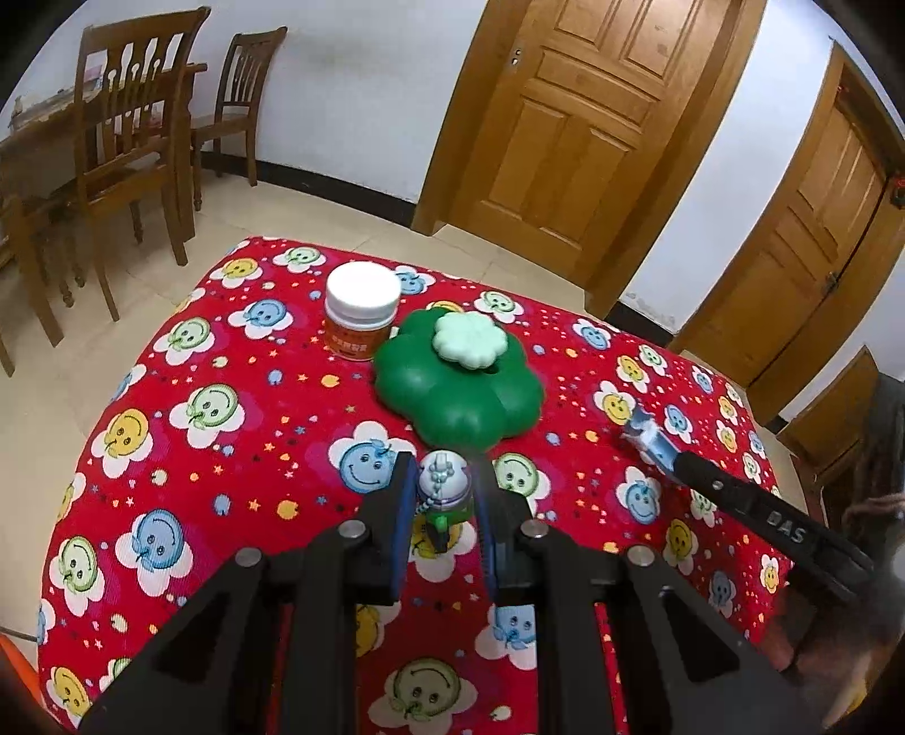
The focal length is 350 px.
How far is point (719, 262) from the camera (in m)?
1.082
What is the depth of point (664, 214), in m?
1.071
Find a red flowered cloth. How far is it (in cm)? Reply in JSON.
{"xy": [218, 448], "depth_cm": 13.2}
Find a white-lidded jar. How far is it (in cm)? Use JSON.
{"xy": [362, 289], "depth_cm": 17.2}
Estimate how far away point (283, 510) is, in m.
0.126
